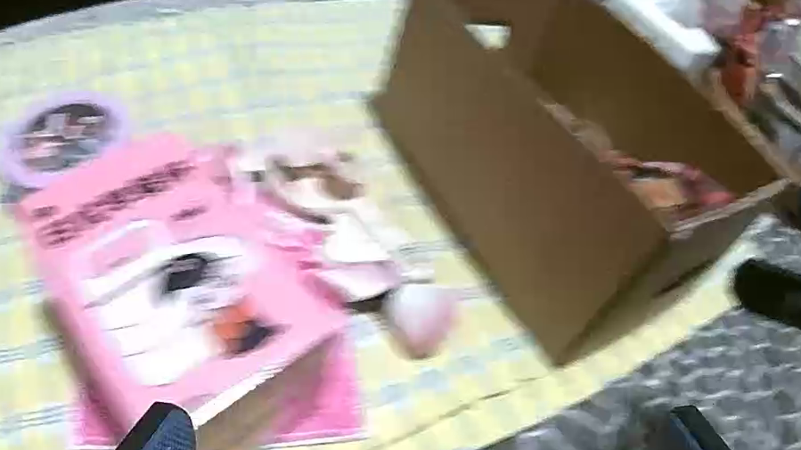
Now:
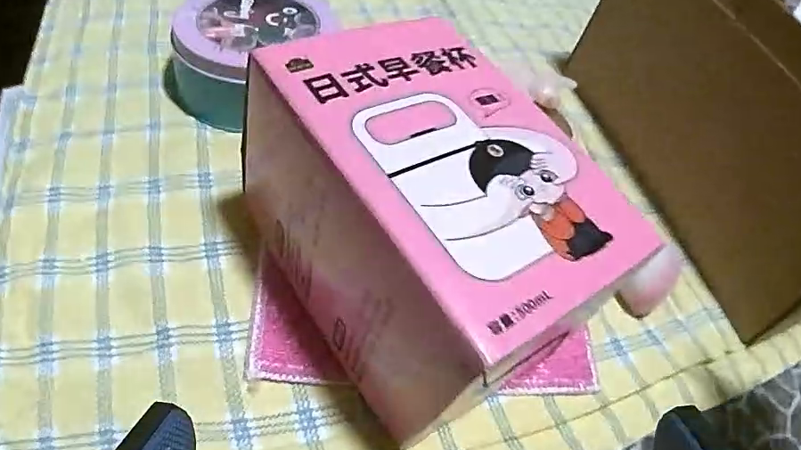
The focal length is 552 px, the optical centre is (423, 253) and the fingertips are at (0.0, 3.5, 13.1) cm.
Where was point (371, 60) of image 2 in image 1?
[105, 193]
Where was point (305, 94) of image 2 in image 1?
[45, 242]
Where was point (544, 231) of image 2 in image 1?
[214, 334]
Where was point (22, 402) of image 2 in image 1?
out of view
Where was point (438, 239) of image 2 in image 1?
[120, 356]
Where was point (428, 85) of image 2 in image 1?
[143, 210]
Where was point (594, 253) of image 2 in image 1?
[262, 346]
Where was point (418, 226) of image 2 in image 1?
[105, 348]
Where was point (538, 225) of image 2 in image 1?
[209, 330]
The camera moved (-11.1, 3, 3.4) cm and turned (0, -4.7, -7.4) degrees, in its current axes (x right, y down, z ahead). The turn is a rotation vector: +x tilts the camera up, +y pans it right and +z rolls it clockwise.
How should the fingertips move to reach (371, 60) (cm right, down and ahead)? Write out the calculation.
In image 1: (105, 193)
Lens distortion: too large to triangulate
Depth by eye ≈ 20.8 cm
Right of the camera ≈ -2.0 cm
Down from the camera ≈ -7.7 cm
Offset = (right, down, depth) - fingertips = (-2.0, -7.7, 20.8) - (0.0, 3.5, 13.1) = (-2.0, -11.2, 7.7) cm
Is that point where the fingertips would close? no
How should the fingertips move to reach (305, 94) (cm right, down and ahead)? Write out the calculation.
In image 1: (45, 242)
Lens distortion: too large to triangulate
Depth by eye ≈ 18.7 cm
Right of the camera ≈ -4.2 cm
Down from the camera ≈ -5.6 cm
Offset = (right, down, depth) - fingertips = (-4.2, -5.6, 18.7) - (0.0, 3.5, 13.1) = (-4.2, -9.1, 5.6) cm
Is that point where the fingertips would close? no
